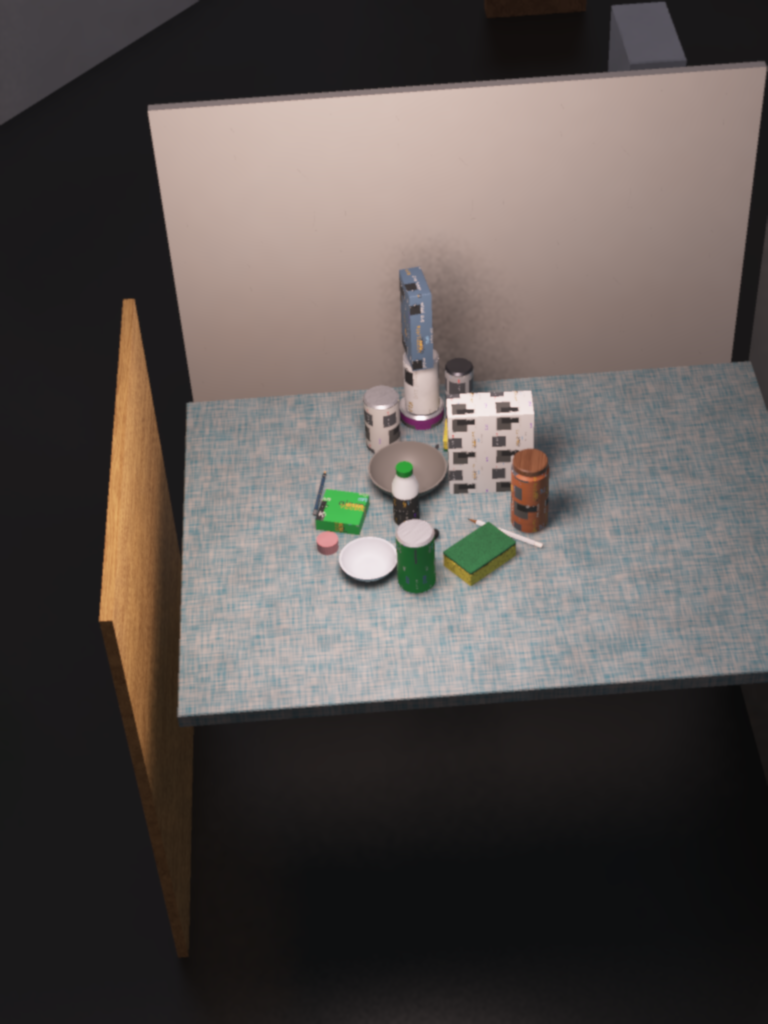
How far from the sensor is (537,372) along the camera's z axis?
3.664m

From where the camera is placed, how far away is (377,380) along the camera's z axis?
143.78 inches

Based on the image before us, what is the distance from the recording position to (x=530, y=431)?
10.082 feet

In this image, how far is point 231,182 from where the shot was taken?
3.293m

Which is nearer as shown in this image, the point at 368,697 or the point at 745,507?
the point at 368,697

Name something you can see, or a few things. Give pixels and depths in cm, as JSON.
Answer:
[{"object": "box", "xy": [342, 512], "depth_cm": 311.6}, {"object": "pencil", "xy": [513, 535], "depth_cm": 308.3}]

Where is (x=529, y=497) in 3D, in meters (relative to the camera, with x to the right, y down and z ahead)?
(0.253, -0.025, 3.028)

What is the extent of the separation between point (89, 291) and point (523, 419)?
2.122 m

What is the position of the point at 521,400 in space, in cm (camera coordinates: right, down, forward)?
(24.2, -19.6, 307.0)

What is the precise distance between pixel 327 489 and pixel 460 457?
250 millimetres

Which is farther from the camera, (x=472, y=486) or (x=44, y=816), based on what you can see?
(x=44, y=816)

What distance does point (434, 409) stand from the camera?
328.0 cm

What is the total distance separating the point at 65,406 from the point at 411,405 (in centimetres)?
149.7

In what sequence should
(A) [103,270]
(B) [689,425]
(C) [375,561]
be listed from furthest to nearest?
1. (A) [103,270]
2. (B) [689,425]
3. (C) [375,561]

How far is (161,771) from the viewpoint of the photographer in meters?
3.108

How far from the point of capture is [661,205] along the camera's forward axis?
3.390 meters

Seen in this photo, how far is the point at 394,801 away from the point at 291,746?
0.262 meters

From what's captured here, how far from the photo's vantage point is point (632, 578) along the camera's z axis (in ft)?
9.864
